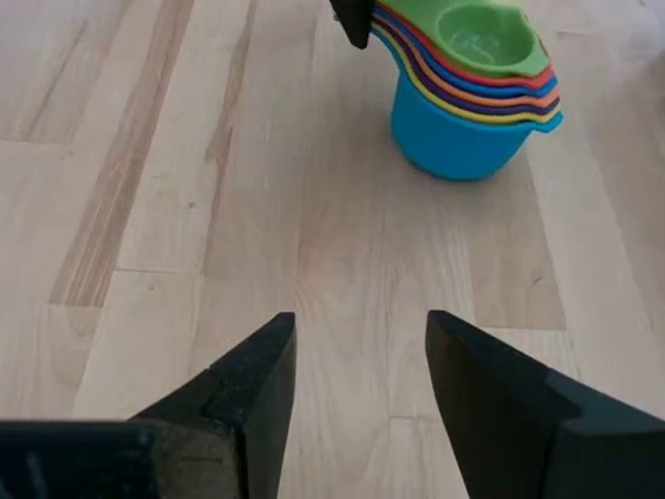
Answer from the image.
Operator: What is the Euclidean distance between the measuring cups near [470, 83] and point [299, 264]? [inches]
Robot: I get 5.0 inches.
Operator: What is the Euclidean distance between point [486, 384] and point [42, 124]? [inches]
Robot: I get 11.7 inches.
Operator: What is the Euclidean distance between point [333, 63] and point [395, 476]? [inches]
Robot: I get 10.3 inches.
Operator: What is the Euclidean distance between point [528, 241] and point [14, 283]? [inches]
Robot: I get 10.8 inches.
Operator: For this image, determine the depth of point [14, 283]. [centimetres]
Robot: That's 21.7 centimetres.
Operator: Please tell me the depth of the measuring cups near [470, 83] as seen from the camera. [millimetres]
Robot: Around 228 millimetres.
